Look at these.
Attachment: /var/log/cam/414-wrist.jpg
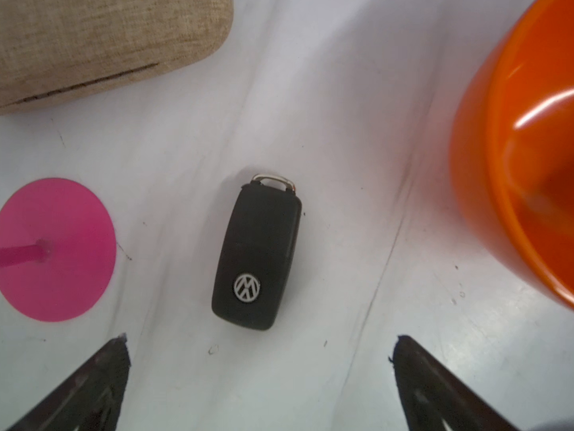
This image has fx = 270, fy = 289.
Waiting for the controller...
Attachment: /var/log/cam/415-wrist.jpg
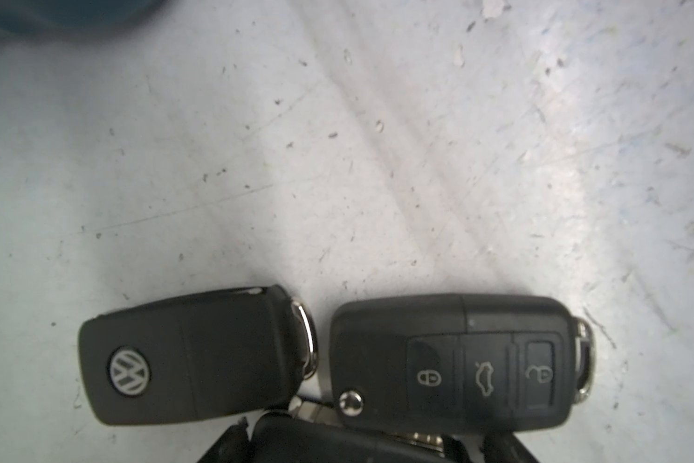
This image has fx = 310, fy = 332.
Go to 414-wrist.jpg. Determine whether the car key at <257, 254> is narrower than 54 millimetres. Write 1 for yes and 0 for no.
1

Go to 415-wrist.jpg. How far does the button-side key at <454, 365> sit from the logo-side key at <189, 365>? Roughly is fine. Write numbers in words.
sixty-nine millimetres

